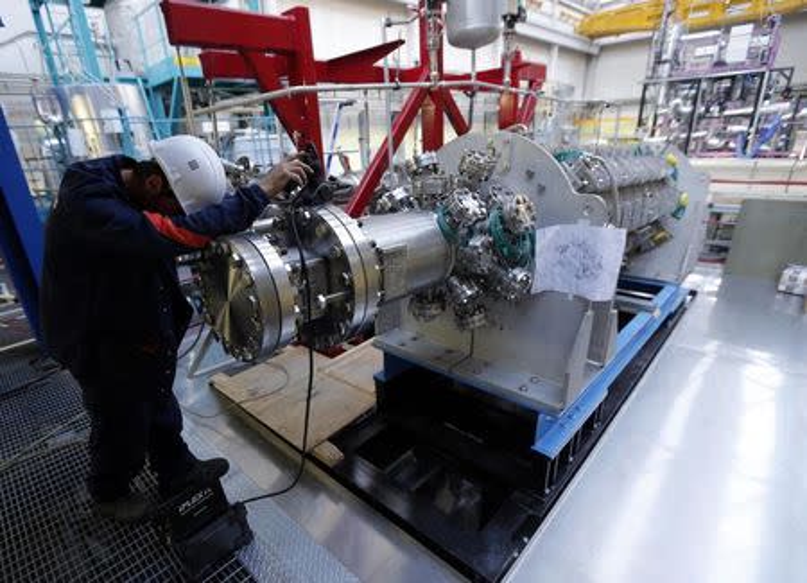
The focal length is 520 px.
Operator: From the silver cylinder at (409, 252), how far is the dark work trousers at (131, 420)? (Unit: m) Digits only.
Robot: 1.4
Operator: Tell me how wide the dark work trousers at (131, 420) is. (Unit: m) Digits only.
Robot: 0.4
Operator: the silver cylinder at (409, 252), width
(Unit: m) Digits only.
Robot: 0.3
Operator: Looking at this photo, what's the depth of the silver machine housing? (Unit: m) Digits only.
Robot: 2.4
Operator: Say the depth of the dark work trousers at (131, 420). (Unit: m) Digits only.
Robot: 2.3
